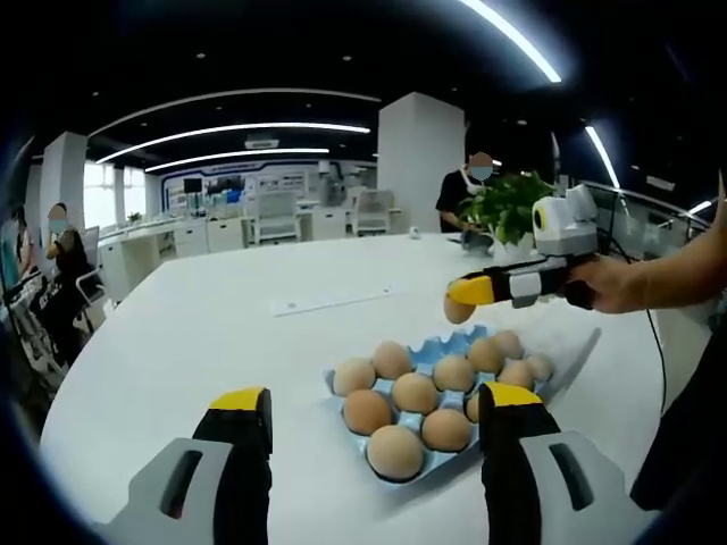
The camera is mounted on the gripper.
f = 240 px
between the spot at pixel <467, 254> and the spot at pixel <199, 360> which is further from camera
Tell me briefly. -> The spot at pixel <467, 254>, by depth.
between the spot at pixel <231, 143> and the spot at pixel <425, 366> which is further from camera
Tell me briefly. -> The spot at pixel <231, 143>, by depth.
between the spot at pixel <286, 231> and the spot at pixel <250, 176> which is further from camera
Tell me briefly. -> The spot at pixel <250, 176>, by depth.
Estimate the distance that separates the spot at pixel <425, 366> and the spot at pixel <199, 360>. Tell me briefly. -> They're about 29.8cm apart.
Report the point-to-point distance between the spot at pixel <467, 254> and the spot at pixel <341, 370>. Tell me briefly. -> Close to 78.4cm.
